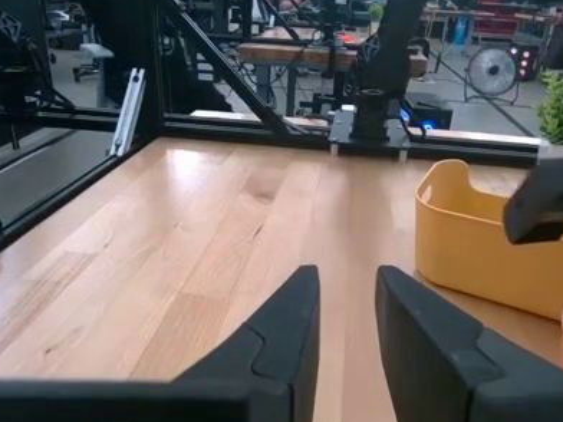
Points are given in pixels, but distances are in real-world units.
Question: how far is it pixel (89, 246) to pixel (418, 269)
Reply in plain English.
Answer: Straight-line distance, pixel (89, 246) to pixel (418, 269): 12.8 inches.

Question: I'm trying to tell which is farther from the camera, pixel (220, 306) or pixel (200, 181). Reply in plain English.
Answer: From the camera's viewpoint, the farther of pixel (220, 306) and pixel (200, 181) is pixel (200, 181).

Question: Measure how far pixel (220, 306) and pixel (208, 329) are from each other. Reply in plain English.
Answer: The direct distance between pixel (220, 306) and pixel (208, 329) works out to 1.2 inches.

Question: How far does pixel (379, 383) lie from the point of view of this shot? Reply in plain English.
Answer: By my estimate, pixel (379, 383) is 12.4 inches from the camera.

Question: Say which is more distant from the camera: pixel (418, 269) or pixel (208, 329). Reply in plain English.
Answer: From the camera's viewpoint, the farther of pixel (418, 269) and pixel (208, 329) is pixel (418, 269).

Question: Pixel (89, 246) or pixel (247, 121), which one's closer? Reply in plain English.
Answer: Of pixel (247, 121) and pixel (89, 246), the shallower in depth is pixel (89, 246).

